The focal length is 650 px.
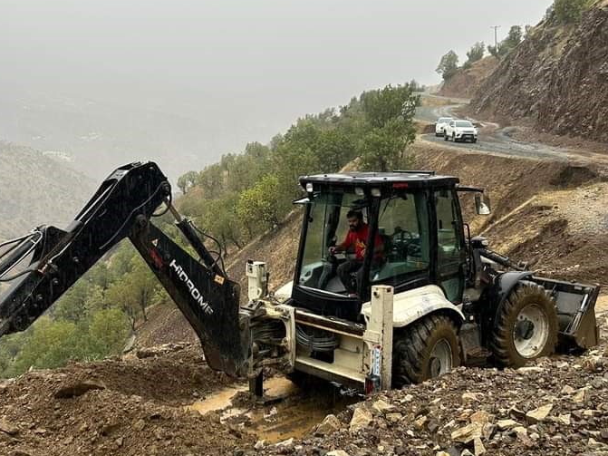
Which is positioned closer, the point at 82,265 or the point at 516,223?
the point at 82,265

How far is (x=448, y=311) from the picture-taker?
643 cm

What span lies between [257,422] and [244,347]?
746 millimetres

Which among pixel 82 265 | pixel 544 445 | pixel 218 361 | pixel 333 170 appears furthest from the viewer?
pixel 333 170

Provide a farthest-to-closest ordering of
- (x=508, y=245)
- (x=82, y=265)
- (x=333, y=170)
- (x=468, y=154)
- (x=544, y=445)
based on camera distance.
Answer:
(x=333, y=170) → (x=468, y=154) → (x=508, y=245) → (x=82, y=265) → (x=544, y=445)

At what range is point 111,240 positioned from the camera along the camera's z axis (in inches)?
207

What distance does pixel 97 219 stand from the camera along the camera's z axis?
5.12 meters

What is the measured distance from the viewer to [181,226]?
5964 mm

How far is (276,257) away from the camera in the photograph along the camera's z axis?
104ft

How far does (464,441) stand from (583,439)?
2.33ft

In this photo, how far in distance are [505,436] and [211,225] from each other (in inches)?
1450

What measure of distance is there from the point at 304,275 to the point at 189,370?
2.08m

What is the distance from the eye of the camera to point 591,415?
4.55 meters

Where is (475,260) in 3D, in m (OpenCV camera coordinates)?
(1.88, 0.36, 7.42)

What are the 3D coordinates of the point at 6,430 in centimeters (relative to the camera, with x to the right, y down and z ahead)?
(-244, 166, 515)

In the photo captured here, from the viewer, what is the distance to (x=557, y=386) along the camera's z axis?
534 cm

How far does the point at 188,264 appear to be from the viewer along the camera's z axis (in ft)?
19.2

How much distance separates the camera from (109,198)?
5.19 metres

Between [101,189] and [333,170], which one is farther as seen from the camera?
[333,170]

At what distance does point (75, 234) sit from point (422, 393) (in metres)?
3.07

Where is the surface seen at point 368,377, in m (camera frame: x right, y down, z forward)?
(0.57, 1.35, 5.97)

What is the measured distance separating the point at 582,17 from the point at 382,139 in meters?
17.0
